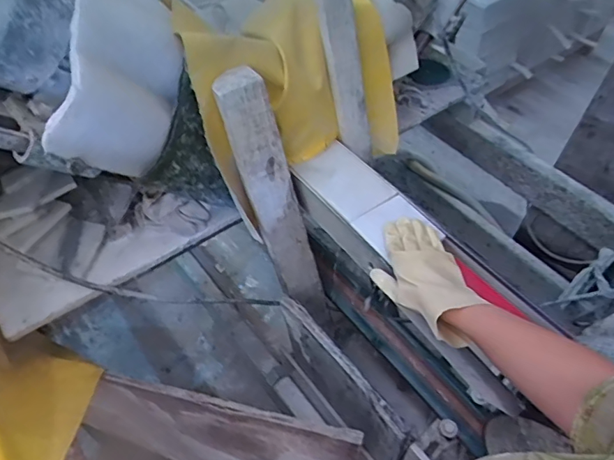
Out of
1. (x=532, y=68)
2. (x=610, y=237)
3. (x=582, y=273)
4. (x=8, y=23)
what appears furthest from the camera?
(x=532, y=68)

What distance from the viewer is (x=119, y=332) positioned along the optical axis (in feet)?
4.77

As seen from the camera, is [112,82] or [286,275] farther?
[286,275]

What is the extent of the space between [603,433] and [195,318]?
4.208ft

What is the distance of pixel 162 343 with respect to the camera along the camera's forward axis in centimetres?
140.7

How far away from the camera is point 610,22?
2.34 m

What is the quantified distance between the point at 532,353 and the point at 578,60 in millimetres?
2492

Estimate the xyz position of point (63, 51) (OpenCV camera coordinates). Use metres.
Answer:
(-0.263, -0.193, 0.517)

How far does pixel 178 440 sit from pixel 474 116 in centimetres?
105.0

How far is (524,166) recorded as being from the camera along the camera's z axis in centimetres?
121.7

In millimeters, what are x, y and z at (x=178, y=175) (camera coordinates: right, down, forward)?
(-176, -75, 655)

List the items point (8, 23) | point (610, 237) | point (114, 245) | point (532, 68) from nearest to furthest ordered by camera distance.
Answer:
point (8, 23), point (114, 245), point (610, 237), point (532, 68)

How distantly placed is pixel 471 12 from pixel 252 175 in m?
1.28

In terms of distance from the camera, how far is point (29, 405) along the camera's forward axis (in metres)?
0.64

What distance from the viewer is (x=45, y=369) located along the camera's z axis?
715mm

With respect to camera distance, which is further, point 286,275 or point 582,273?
point 582,273

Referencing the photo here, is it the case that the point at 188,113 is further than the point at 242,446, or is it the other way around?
the point at 242,446

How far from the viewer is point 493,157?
1.33 meters

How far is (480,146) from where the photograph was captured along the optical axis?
1.33m

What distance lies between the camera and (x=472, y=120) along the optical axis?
1.28 m

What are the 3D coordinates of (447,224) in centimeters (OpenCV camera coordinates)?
(47.1, -2.0, 158.8)

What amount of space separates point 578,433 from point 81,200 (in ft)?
2.50

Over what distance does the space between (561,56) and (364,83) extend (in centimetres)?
198.2
